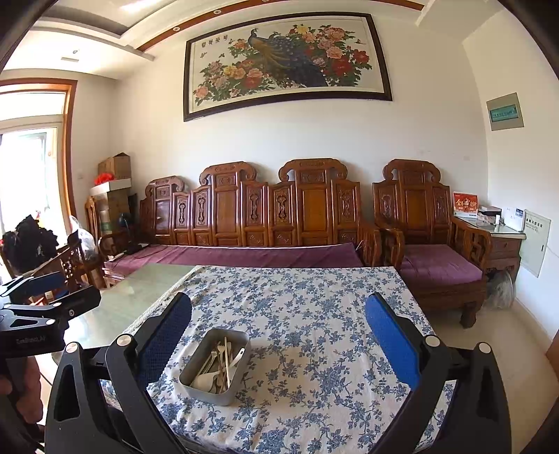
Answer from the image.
Query: Does the camera see the spot at pixel <232, 72> at a greater distance than the spot at pixel <307, 401>?
Result: Yes
Query: Which object, the spot at pixel <444, 137> or the spot at pixel <107, 146>, has more distance to the camera?
Result: spot at pixel <107, 146>
Query: How far away from the viewer does the spot at pixel <327, 117> sit (metres)? Leave out the unit.
Result: 1.46
Query: whether the spot at pixel <456, 256> is farther from the viewer than the spot at pixel <244, 131>
Result: No
Query: Any idea how far the spot at pixel <307, 401> is from the spot at pixel <244, 131> (metres)? Leave out the unit.
Result: 1.78
Query: distance the spot at pixel <327, 117> and the spot at pixel <444, 137>
Report lengths in metres. Leave out the unit.
Result: 1.04
